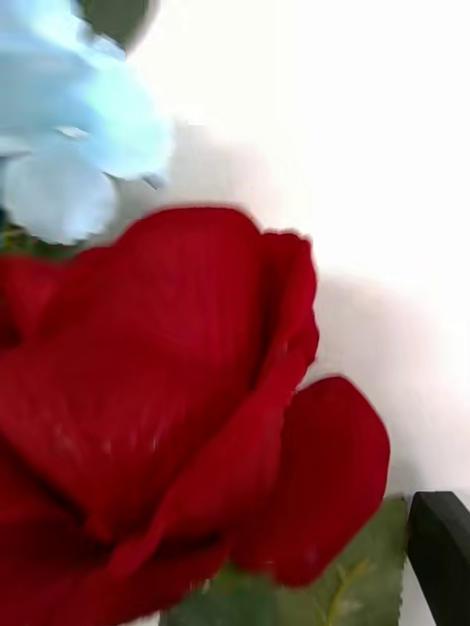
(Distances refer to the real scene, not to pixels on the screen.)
[INFO] Distance (pixel x=334, y=332, pixel x=400, y=199): 4.4 cm
[INFO] estimated depth of pixel x=368, y=241: 11.3 cm
[INFO] estimated depth of pixel x=305, y=34: 12.2 cm
